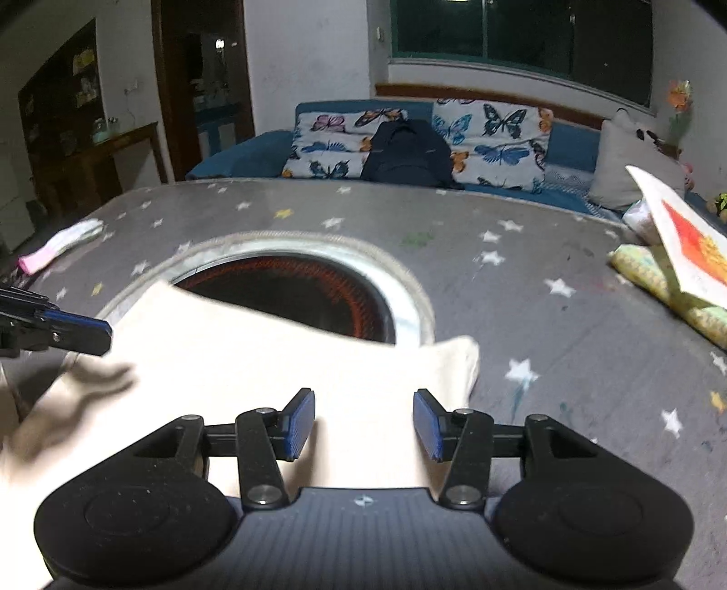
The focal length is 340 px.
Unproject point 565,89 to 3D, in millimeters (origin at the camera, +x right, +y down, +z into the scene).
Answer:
(1389, -1551, 1622)

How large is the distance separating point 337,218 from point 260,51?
2.026 meters

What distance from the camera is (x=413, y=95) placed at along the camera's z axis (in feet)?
5.864

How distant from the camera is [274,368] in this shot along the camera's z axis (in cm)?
20.8

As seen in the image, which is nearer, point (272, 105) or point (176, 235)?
point (176, 235)

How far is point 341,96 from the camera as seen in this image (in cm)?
168.8

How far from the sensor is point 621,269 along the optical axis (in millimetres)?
279

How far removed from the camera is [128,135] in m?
1.815

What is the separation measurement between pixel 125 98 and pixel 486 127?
2841 millimetres

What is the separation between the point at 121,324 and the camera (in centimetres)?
23.9

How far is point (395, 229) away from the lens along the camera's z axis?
0.357m

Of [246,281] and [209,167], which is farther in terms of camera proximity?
[209,167]

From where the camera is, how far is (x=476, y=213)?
1.287 feet

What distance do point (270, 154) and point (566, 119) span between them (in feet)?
5.815

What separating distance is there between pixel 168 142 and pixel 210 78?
56.90 inches

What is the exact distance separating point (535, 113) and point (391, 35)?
138.5 cm

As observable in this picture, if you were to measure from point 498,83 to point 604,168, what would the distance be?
101.1 centimetres

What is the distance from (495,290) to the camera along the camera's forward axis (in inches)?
10.52

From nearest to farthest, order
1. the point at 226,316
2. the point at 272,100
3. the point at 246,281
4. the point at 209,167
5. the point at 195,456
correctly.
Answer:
1. the point at 195,456
2. the point at 226,316
3. the point at 246,281
4. the point at 209,167
5. the point at 272,100

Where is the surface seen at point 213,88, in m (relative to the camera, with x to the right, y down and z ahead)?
(-1.700, -2.556, 2.904)

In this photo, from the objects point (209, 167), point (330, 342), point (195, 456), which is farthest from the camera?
point (209, 167)

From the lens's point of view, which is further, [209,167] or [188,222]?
[209,167]

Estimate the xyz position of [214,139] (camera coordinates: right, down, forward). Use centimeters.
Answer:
(-150.4, -177.3, 283.7)
